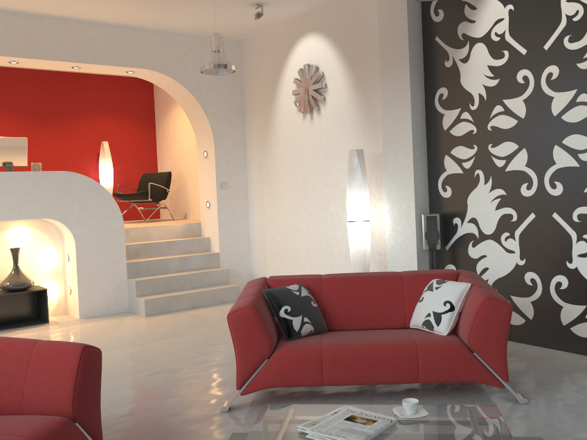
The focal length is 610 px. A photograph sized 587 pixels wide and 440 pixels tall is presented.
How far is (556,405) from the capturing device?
375cm

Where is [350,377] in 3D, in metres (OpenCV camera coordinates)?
(0.36, 0.98, 3.83)

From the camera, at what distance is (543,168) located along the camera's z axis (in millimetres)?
4950

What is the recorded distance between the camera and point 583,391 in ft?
13.0

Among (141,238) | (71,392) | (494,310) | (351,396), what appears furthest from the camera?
(141,238)

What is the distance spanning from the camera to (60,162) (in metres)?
10.0

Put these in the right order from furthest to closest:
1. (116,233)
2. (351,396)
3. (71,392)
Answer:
1. (116,233)
2. (351,396)
3. (71,392)

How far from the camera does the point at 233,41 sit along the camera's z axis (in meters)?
8.44

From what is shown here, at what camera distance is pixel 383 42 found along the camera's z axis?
6030mm

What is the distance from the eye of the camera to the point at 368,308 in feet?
14.6

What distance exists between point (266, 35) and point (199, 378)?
493cm

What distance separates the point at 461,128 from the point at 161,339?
11.4ft

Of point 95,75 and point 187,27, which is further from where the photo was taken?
point 95,75

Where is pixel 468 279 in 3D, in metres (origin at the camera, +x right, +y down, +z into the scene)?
(1.24, 0.42, 4.32)

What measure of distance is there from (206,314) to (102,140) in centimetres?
463

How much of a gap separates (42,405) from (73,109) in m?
8.05

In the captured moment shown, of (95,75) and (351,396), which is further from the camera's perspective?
(95,75)

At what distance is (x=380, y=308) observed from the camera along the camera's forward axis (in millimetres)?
4442

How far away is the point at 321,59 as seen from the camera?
281 inches

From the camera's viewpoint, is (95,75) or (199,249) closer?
(199,249)

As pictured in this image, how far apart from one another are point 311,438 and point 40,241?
5.69 m

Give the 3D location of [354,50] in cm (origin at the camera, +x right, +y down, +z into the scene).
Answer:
(67, -185, 666)

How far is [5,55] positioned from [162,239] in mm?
2984
